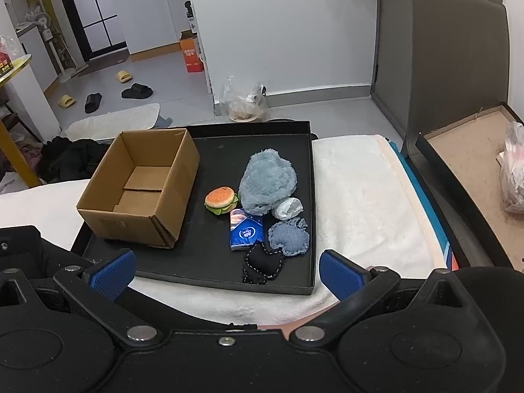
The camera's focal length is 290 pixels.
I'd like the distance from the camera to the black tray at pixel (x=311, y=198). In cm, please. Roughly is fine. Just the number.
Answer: 46
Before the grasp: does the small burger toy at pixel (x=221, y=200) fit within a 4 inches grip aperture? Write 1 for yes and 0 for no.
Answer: 1
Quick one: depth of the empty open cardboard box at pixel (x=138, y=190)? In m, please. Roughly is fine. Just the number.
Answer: 0.54
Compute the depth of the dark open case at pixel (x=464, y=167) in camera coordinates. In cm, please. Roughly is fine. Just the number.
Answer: 41
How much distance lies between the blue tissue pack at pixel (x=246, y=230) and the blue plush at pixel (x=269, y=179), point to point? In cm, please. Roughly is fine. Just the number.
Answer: 8
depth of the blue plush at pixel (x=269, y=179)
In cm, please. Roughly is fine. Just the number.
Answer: 43
